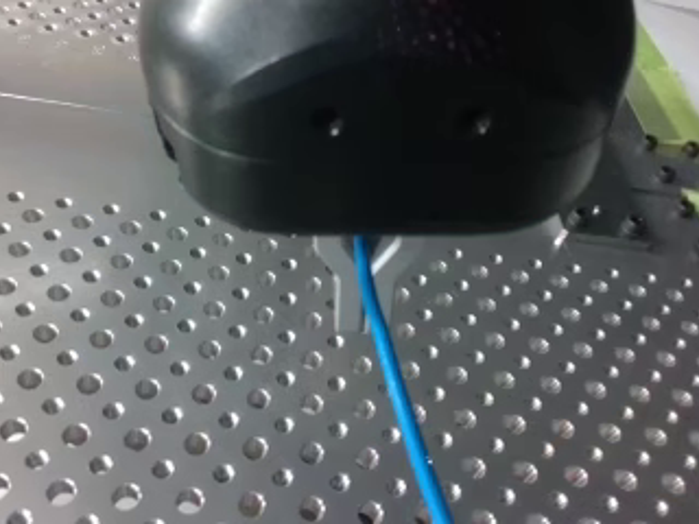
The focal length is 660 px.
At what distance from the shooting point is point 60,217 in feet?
0.922

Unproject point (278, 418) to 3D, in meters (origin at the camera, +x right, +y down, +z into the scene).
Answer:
(-0.026, 0.057, 0.239)

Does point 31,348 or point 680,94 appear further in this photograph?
point 680,94

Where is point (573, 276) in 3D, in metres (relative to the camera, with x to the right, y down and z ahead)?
(0.107, 0.007, 0.326)

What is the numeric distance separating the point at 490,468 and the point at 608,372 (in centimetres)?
8.2

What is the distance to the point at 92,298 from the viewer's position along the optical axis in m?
0.256

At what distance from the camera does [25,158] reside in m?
0.300

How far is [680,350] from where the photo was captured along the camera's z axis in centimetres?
30.8

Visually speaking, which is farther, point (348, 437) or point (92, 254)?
point (92, 254)

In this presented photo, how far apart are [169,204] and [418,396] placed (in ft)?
0.463

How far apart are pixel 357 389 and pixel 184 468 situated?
0.072m

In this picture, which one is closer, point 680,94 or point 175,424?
point 175,424

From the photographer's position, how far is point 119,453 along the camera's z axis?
0.710 feet

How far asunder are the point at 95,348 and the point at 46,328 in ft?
0.068

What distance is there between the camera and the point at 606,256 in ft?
1.122

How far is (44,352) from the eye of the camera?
23.5 cm

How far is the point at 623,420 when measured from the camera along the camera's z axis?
0.274 m
